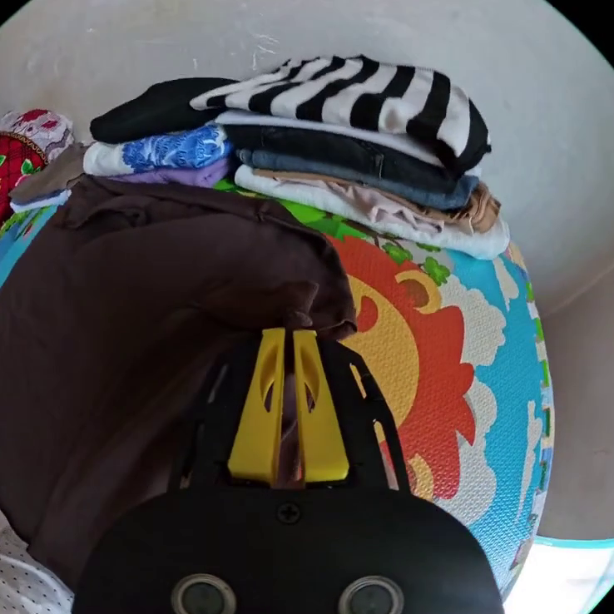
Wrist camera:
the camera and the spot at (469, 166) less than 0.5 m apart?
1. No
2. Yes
2.
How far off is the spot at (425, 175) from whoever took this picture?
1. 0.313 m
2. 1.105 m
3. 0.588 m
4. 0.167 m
1.
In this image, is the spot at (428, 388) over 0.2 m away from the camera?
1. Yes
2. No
1.
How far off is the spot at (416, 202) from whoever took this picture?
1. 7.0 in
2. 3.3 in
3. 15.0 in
3.
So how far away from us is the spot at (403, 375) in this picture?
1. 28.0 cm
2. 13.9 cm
1.
